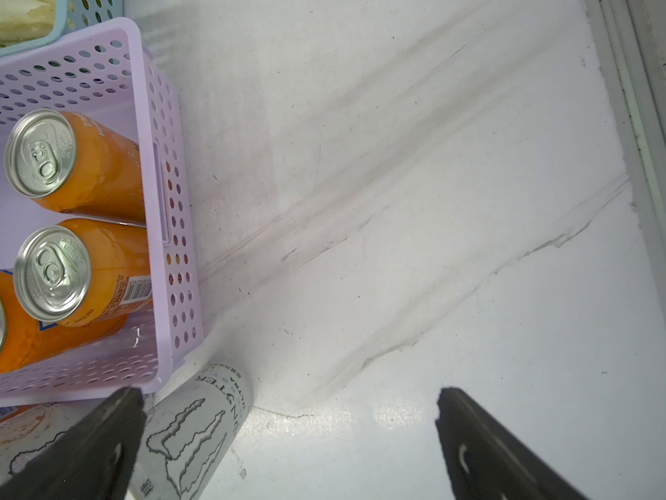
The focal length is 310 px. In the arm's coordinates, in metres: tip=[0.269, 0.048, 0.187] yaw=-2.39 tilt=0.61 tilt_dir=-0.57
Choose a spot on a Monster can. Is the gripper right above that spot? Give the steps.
Monster can: pixel (191, 435)
Going straight down, the gripper lands at: (327, 320)
Gap right in the image ≈ -0.073 m
Gap up in the image ≈ -0.051 m
Image right, in the arm's axes = (cos(yaw), sin(yaw)) = (cos(-2.39), sin(-2.39)) = (-0.731, -0.683)
Image up, in the arm's axes = (-sin(yaw), cos(yaw)) = (0.683, -0.731)
Move = gap right × image right + gap up × image up = -0.073 × (-0.731, -0.683) + (-0.051) × (0.683, -0.731) = (0.019, 0.087) m
New position = tip + move = (0.269, 0.048) + (0.019, 0.087) = (0.288, 0.135) m
Distance to move = √(0.019² + 0.087²) = 0.089 m
Lined up (within 0.02 m)? 0.089 ≥ 0.02, so no
